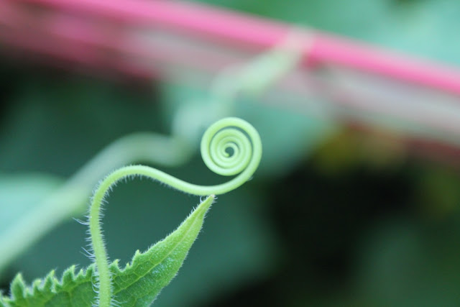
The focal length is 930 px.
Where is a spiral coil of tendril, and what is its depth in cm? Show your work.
Pixel: (233, 142)
Edges: (201, 154), (259, 139)
Size in pixels = √((259 − 201)² + (154 − 139)²) = 60 px
True size ≈ 1.0 cm
Distance = focal length × true size / size in pixels = 930 × 1.0 / 60 = 15.5 cm
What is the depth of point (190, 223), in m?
0.141
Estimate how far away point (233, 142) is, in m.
0.159
